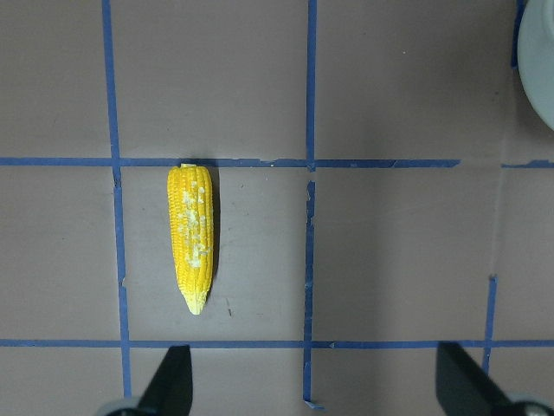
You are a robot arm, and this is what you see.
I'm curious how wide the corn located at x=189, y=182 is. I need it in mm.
around 48 mm
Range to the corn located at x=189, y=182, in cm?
around 44.9 cm
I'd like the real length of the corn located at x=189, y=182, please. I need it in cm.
around 18.3 cm
